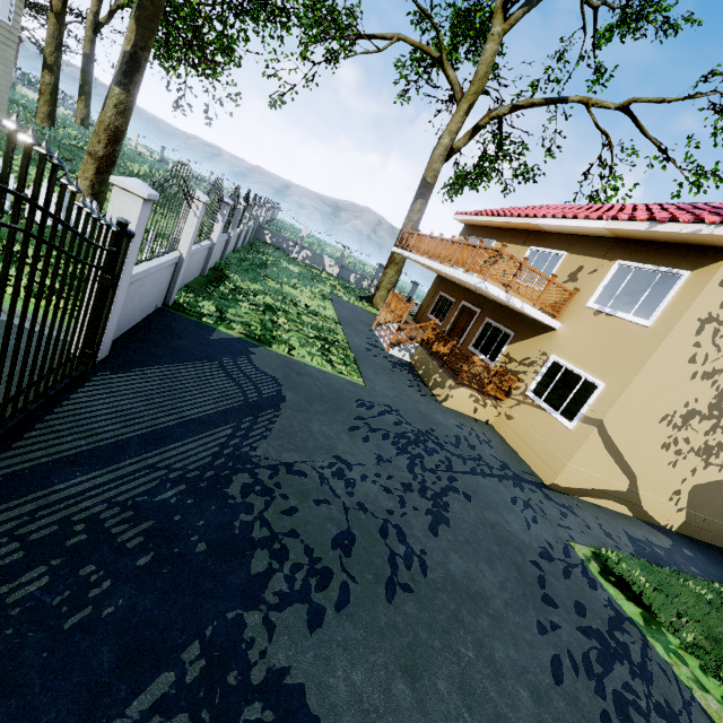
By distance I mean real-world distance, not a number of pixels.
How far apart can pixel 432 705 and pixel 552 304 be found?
10.2m

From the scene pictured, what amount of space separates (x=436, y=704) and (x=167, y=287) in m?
8.33

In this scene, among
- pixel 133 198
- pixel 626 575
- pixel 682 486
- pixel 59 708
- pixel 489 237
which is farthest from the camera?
pixel 489 237

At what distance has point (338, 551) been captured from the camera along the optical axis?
420 centimetres

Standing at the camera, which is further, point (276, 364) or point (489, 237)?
point (489, 237)

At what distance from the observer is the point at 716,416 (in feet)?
30.4

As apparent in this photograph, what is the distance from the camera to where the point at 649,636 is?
559cm

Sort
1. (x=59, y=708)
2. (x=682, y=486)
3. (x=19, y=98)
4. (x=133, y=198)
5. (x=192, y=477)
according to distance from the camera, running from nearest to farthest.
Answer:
(x=59, y=708)
(x=192, y=477)
(x=133, y=198)
(x=682, y=486)
(x=19, y=98)

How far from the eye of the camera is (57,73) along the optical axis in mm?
21906

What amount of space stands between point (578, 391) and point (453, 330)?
7.40m

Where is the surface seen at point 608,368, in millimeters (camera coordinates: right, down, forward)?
(6129, 182, 8977)

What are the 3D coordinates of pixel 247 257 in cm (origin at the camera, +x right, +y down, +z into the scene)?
(-554, -510, 1764)

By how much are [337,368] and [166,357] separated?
4.34 metres

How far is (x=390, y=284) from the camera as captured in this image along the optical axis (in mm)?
22578

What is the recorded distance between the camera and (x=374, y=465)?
6238 mm

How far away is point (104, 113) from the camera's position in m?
9.52

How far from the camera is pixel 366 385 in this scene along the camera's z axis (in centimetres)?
965

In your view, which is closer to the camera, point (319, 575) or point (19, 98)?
point (319, 575)

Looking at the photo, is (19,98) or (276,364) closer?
(276,364)

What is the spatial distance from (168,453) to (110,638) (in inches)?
80.3

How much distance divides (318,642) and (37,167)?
172 inches

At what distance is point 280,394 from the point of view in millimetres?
6949

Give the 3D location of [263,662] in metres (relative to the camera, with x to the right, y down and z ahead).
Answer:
(-0.77, 2.38, 2.86)
